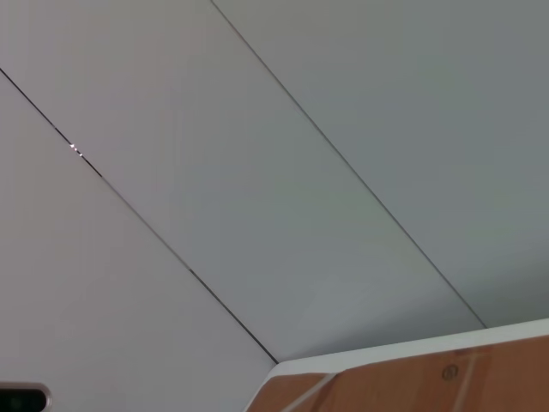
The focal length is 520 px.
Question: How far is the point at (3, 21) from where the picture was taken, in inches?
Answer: Estimated at 23.5 in.

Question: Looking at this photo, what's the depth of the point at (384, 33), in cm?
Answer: Maybe 55.2 cm.

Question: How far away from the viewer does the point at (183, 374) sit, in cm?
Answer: Looks like 71.4 cm.

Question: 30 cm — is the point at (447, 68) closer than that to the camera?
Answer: no

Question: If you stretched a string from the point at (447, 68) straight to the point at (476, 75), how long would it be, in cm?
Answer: Best guess: 3.0 cm.

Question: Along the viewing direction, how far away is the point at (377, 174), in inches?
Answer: 23.9 in from the camera.

